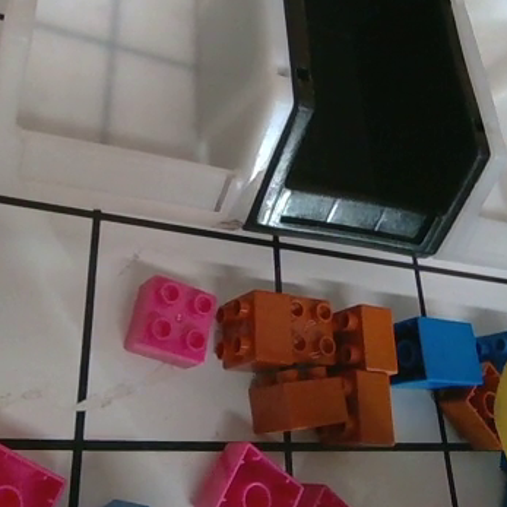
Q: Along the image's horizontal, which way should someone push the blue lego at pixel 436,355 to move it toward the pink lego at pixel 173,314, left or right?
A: left
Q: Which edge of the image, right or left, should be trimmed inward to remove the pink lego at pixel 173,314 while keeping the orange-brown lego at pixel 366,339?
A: left
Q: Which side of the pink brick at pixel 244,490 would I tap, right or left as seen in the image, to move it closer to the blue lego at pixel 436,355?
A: left
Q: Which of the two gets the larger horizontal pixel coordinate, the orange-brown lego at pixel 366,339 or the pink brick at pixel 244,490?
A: the orange-brown lego
